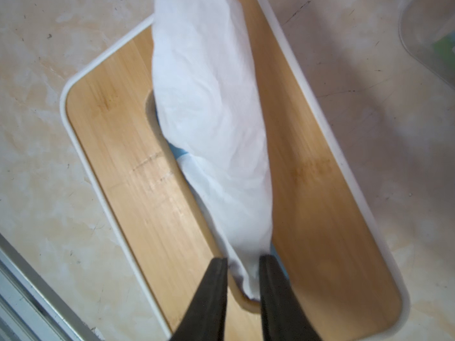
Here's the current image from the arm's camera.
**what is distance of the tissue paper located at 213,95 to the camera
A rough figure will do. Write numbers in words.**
three inches

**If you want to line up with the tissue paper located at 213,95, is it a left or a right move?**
left

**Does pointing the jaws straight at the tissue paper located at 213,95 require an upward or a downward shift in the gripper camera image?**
up

